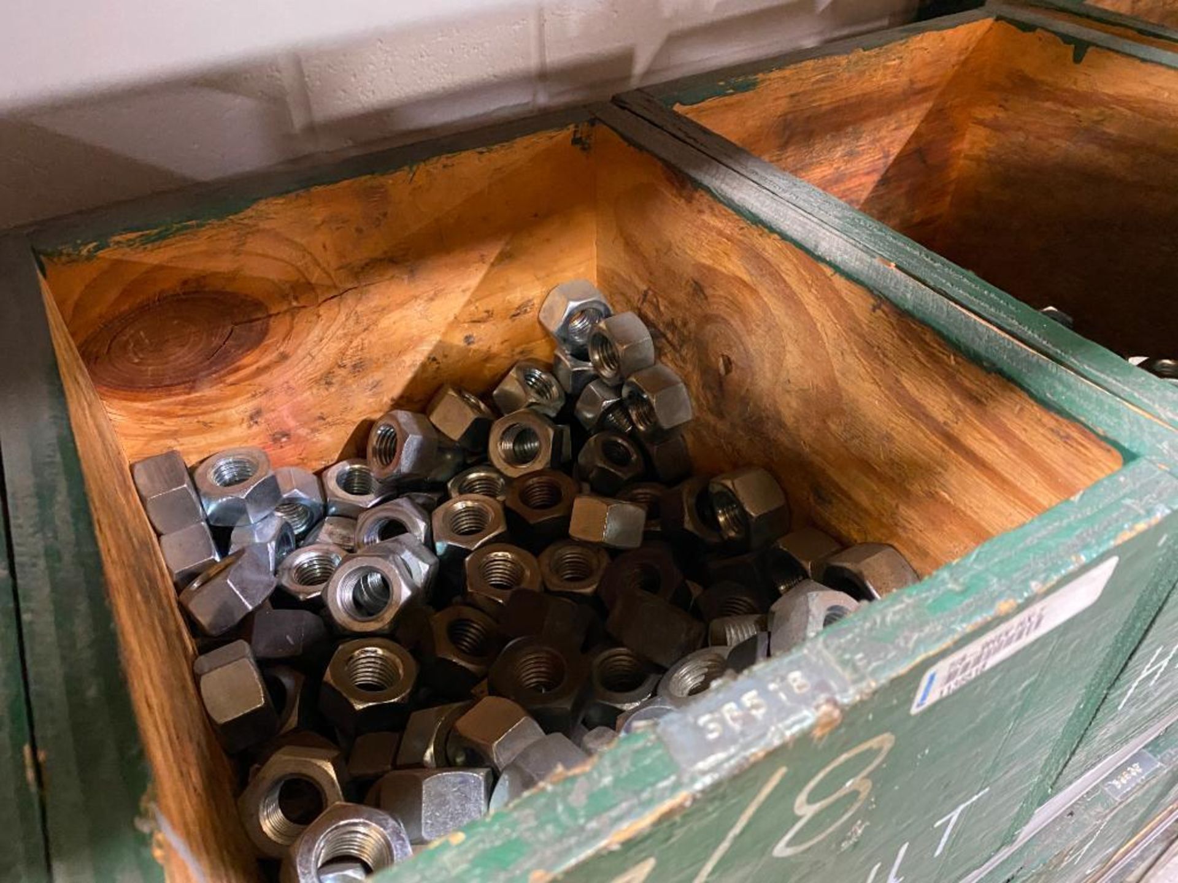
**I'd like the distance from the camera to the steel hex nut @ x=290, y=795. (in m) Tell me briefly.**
About 0.435 meters.

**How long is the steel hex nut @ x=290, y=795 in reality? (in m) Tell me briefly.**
Roughly 0.042 meters.

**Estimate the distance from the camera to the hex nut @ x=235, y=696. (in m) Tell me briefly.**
I'd say 0.426 meters.

